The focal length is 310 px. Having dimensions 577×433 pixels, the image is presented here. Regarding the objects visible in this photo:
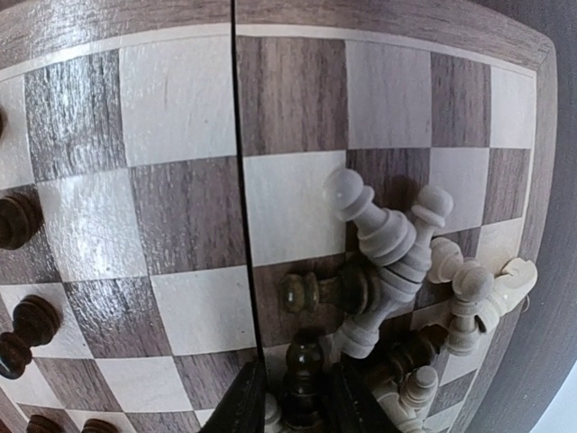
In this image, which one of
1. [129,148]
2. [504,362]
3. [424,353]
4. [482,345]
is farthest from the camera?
[504,362]

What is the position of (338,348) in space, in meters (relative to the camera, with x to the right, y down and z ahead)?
(0.014, 0.042, 0.089)

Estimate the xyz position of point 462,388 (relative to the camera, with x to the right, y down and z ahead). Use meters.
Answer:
(0.100, 0.103, 0.141)

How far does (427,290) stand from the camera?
0.346 feet

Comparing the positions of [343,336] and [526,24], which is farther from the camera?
[526,24]

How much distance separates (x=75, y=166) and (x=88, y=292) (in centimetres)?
3.8

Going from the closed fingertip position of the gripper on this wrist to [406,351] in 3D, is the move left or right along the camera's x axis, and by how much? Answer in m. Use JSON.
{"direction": "right", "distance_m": 0.039}

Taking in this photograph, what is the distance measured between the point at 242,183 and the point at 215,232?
1.5cm

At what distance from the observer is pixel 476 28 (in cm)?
8.0

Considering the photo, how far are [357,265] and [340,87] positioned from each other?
0.160 ft

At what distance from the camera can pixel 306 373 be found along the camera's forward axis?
89 mm

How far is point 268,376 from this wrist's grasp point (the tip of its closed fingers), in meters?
0.012

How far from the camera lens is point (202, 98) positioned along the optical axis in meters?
0.069

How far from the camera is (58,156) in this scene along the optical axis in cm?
6.3

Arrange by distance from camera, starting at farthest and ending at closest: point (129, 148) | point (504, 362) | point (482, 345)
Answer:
point (504, 362) → point (482, 345) → point (129, 148)

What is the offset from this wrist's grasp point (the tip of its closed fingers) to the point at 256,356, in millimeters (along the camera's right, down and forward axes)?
(-14, -7, 3)

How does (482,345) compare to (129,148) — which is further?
(482,345)

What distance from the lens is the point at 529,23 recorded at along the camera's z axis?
0.111 metres

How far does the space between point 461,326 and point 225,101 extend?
115mm

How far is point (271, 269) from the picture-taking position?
8.7cm

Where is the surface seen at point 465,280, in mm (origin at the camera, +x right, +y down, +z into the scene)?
(52, 20, 82)

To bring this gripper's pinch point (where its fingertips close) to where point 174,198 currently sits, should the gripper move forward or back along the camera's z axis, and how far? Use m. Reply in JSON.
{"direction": "back", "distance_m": 0.017}

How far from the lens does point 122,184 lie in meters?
0.070

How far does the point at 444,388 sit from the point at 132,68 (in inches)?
7.62

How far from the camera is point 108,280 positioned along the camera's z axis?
7.6 centimetres

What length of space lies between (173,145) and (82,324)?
6.5 centimetres
